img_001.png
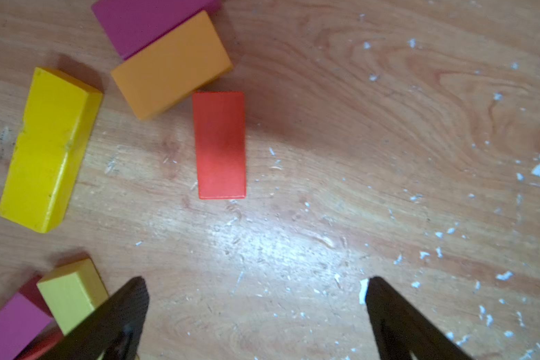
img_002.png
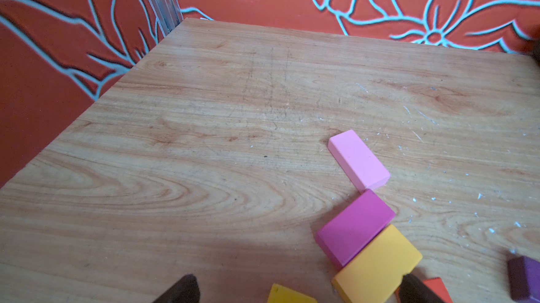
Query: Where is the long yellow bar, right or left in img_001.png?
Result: Left.
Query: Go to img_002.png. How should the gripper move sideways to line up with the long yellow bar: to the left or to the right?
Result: Right.
